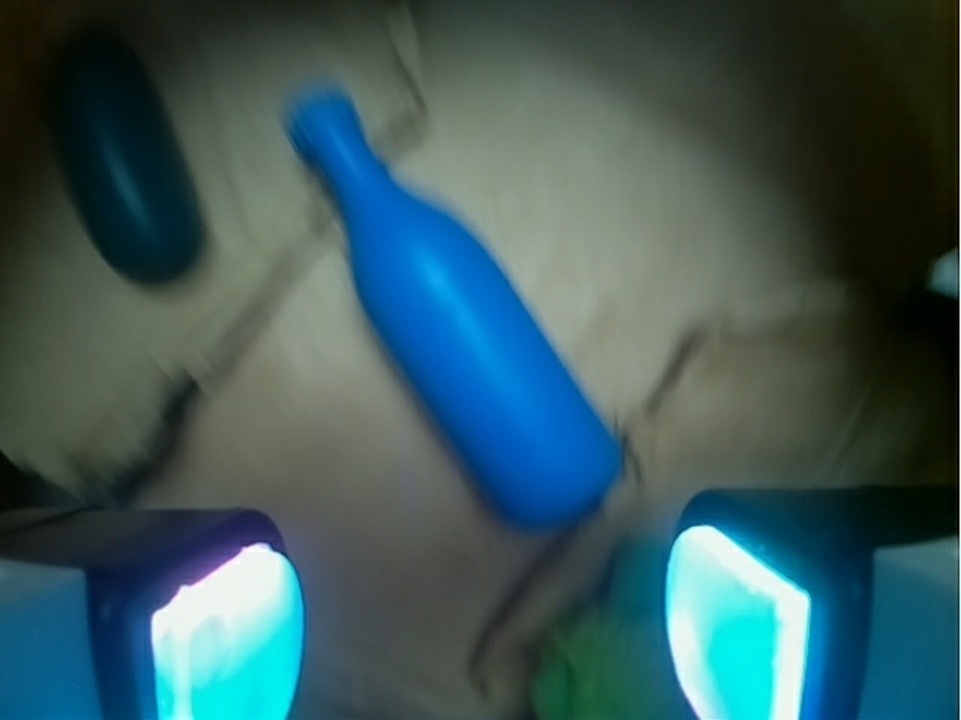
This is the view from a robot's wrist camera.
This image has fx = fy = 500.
**How far off is the blue bottle from whoever took this picture in mm? No need to be exact. Say it as you would aloud.**
One hundred seven millimetres

**I'm curious how wide the blue bottle is. [mm] No need to be exact. Say it as you would aloud.**
Thirty-one millimetres

**How long does the blue bottle measure from end to end in mm? No need to be exact. Say it as you would aloud.**
One hundred ten millimetres

